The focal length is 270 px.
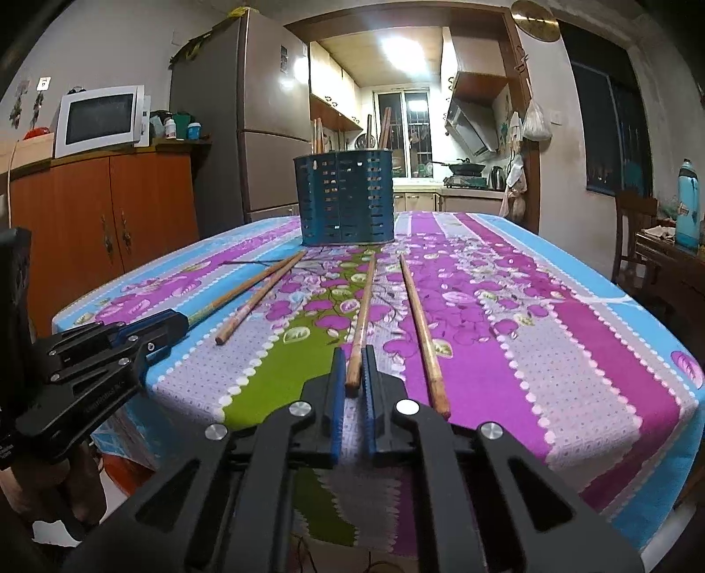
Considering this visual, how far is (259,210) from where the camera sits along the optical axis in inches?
41.19

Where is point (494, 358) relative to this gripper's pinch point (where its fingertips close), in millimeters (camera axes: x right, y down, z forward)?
(77, 1, 3)

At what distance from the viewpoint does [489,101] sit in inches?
67.14

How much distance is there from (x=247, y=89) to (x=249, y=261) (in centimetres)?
96.7

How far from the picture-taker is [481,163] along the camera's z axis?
2.317 m

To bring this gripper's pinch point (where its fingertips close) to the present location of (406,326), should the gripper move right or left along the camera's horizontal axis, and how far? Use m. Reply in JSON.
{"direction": "right", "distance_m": 0.033}

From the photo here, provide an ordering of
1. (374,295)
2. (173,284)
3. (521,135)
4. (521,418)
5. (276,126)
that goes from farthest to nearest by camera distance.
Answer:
1. (521,135)
2. (276,126)
3. (173,284)
4. (374,295)
5. (521,418)

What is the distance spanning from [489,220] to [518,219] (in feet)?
3.350

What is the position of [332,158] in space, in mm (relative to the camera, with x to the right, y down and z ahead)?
(-30, -188, 348)

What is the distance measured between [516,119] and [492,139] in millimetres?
766

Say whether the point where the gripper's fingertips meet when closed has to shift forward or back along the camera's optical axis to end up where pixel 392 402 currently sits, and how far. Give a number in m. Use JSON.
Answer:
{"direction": "back", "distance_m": 0.045}

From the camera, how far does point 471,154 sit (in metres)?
2.772

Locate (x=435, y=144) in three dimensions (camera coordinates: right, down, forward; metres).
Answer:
(1.108, -2.006, 3.175)

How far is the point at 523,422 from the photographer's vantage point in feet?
0.290

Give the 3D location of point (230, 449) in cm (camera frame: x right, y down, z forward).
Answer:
(-3.5, 4.5, 6.2)

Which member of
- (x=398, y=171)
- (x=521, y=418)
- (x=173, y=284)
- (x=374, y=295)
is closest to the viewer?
(x=521, y=418)

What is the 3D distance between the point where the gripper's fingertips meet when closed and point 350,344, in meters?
0.030

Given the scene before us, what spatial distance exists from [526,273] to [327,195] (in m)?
0.283

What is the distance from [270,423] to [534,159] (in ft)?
5.574

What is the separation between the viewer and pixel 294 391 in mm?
122

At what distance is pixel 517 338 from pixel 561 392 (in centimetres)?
5.3

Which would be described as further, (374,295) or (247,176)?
(247,176)

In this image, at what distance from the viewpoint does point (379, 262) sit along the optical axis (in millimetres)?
308

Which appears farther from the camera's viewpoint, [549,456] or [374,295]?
[374,295]

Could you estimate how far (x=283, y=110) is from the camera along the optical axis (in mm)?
1070

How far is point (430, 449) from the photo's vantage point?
6.0 centimetres

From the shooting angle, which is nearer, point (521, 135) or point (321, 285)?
point (321, 285)
